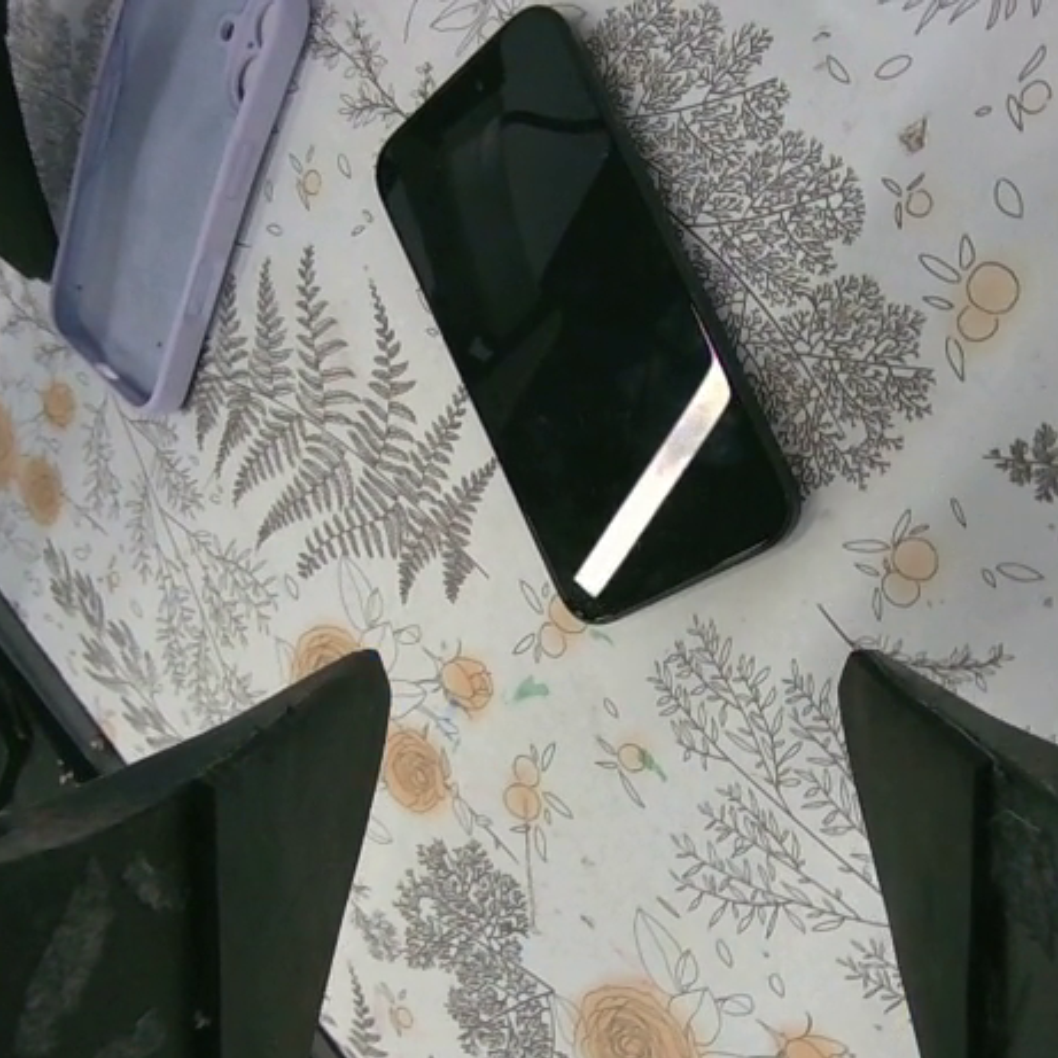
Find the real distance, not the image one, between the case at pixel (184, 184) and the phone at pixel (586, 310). Straight line: 17.2 cm.
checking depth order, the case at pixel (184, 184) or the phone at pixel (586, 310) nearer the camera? Looks like the phone.
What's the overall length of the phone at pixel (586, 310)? I'd guess 14.7 cm.
